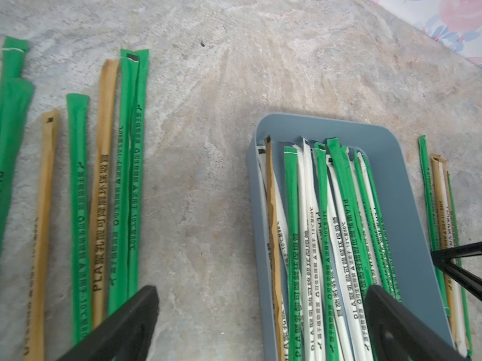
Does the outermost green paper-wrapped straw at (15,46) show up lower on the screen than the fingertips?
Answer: nope
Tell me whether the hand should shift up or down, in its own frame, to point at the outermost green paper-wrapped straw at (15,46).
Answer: up
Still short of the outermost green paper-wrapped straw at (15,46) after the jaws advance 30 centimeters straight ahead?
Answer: nope
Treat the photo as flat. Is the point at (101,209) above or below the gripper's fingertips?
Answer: above
